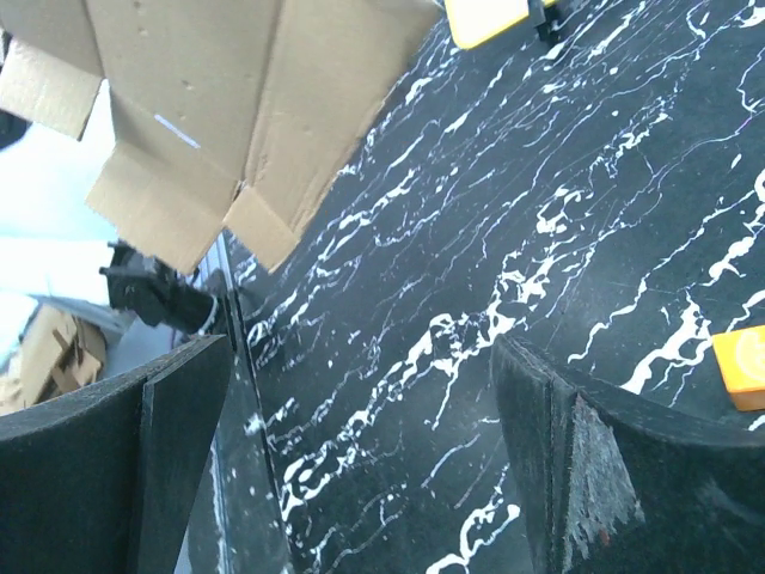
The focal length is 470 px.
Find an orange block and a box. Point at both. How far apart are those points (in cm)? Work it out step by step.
Orange block: at (739, 349), depth ≈ 20.8 cm
Box: at (245, 101), depth ≈ 20.2 cm
Difference across the image ≈ 24.4 cm
Depth difference = 20.8 - 20.2 = 0.6 cm
Distance = √(difference across the image² + depth difference²) = √(24.4² + 0.6²) = 24.4 cm
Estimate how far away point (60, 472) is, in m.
0.070
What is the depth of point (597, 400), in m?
0.089
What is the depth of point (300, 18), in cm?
15.3
